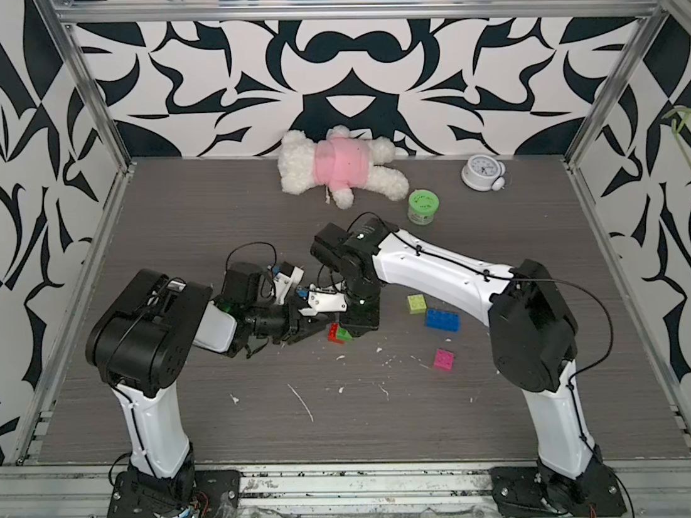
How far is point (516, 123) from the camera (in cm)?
119.7
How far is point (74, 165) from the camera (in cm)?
106.2
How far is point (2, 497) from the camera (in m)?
0.77
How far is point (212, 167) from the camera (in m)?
1.24
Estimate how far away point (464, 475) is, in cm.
78.4
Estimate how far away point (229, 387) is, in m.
0.87
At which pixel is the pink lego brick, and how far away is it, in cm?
(444, 360), 87.9 cm
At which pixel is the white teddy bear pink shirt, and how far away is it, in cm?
(346, 164), 109.7 cm
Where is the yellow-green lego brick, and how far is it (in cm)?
(416, 306), 95.6 cm
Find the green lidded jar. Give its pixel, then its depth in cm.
(422, 204), 108.2 cm
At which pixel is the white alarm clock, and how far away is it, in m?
(482, 171), 1.161 m
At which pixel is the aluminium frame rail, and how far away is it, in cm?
(370, 4), 94.8 cm
